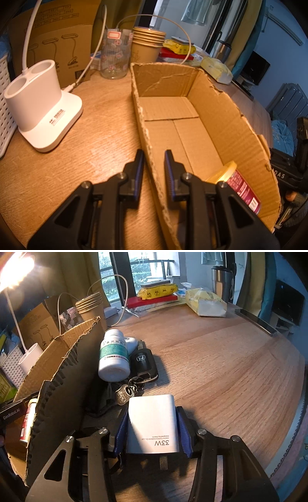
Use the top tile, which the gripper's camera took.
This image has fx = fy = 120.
Q: Find the distance between the cardboard box located at (227, 123) and the camera.
A: 14.5 cm
Q: Can you tell if the wooden table located at (100, 119) is more than 10 cm away from the camera?
A: yes
Q: What's the range from the camera to the point at (82, 176)?
A: 10.2 cm
Q: The point at (154, 122) is how far from the camera?
A: 17.3 cm
Q: From the camera's point of view, is the point at (82, 55) or the point at (95, 58) farther away?
A: the point at (95, 58)
